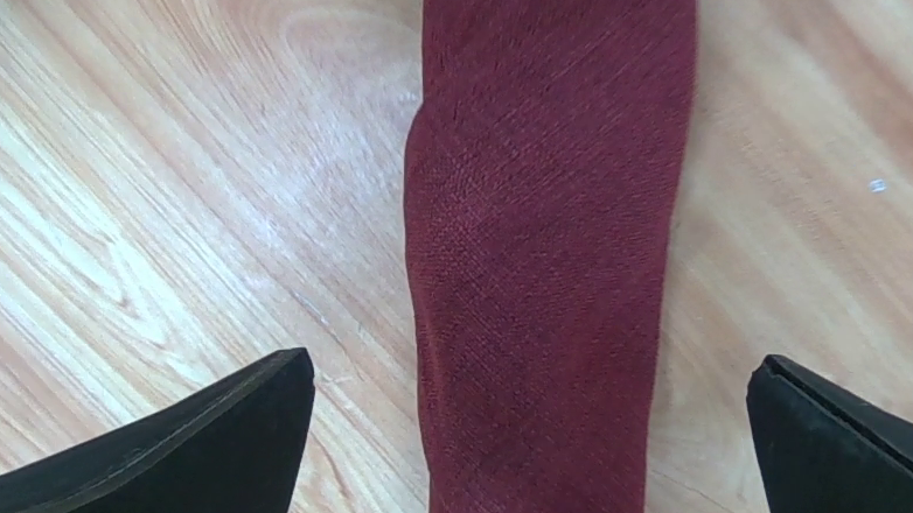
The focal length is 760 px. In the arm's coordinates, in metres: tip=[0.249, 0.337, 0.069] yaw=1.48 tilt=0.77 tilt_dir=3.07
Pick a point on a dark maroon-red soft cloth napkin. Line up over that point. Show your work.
Dark maroon-red soft cloth napkin: pixel (551, 123)
Going straight down, the gripper lands at: (532, 330)
Offset right in the picture ≈ 0.005 m
Offset up in the picture ≈ 0.053 m
Picture right, in the arm's axes = (cos(yaw), sin(yaw)) = (cos(1.48), sin(1.48)) = (0.091, 0.996)
Picture up, in the arm's axes = (-sin(yaw), cos(yaw)) = (-0.996, 0.091)
Move = offset right × picture right + offset up × picture up = 0.005 × (0.091, 0.996) + 0.053 × (-0.996, 0.091) = (-0.052, 0.010) m
Goal = tip + move = (0.249, 0.337) + (-0.052, 0.010) = (0.197, 0.347) m
Distance to move = √((-0.052)² + 0.010²) = 0.053 m
Lined up before the move (within 0.02 m)? 0.053 ≥ 0.02, so no
